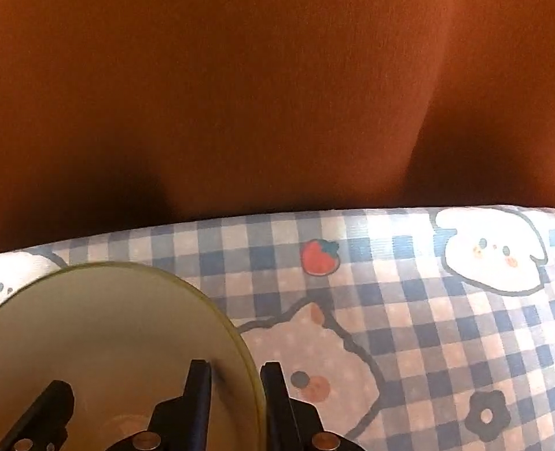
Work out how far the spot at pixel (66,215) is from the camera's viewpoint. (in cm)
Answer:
19.7 cm
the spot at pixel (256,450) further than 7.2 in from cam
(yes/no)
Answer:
no
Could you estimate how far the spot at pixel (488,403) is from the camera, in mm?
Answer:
152 mm
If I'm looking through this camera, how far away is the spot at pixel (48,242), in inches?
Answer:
8.4 in
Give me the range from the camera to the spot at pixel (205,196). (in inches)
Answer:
8.1 in
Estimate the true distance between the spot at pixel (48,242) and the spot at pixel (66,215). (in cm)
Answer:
3.6 cm
